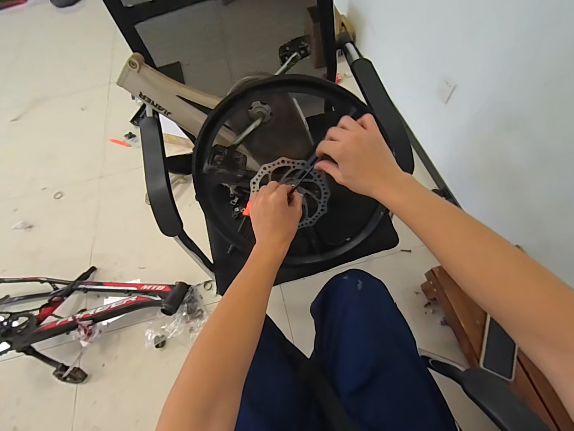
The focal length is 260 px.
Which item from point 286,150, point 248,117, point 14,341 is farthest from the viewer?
point 14,341

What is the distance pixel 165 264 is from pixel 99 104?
1.277 m

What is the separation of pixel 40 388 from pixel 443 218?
4.660 ft

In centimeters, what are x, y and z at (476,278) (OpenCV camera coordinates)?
(19.7, 6.6, 27.5)

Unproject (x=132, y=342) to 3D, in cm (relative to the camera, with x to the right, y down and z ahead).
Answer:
(-58.8, 48.2, 100.3)

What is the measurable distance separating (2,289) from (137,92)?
4.088 feet

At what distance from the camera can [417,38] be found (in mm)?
1047

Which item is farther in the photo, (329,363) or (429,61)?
(429,61)

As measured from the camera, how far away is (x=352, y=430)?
0.412 metres

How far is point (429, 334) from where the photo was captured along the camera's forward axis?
967 millimetres

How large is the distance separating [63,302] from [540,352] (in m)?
1.395

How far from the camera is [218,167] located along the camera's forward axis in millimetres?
493

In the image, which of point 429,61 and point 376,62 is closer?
point 429,61

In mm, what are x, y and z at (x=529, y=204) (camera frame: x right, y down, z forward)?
(736, -34, 803)

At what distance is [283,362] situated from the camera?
1.679ft

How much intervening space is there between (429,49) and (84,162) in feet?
5.605

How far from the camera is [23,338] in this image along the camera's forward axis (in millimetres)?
908

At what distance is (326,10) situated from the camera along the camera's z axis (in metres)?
0.577

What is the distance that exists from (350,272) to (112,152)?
1.442 meters

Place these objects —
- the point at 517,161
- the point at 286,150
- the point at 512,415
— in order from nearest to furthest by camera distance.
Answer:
the point at 512,415
the point at 286,150
the point at 517,161

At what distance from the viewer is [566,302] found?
8.93 inches

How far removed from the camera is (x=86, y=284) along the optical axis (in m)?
1.093
